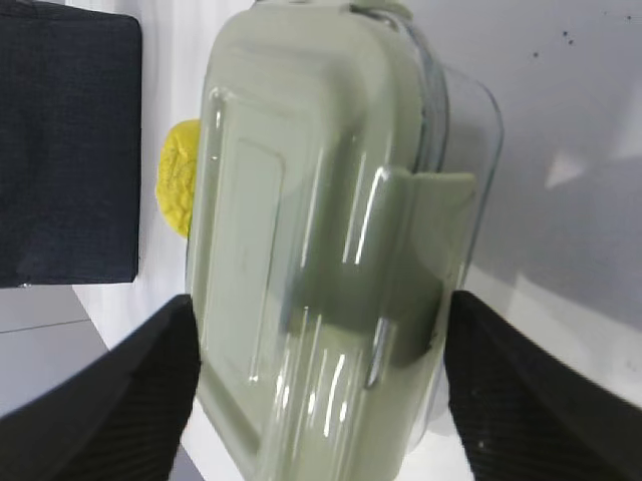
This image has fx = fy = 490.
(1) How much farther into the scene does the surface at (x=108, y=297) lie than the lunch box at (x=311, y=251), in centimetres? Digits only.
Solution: 45.7
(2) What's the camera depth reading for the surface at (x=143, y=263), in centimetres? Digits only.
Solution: 44.4
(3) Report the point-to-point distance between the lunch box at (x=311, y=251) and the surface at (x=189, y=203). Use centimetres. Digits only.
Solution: 15.4
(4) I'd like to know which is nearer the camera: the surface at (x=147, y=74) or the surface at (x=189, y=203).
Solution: surface at (x=189, y=203)
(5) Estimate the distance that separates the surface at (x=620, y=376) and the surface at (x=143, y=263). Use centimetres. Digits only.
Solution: 40.1
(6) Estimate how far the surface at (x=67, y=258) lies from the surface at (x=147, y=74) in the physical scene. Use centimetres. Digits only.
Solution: 16.7
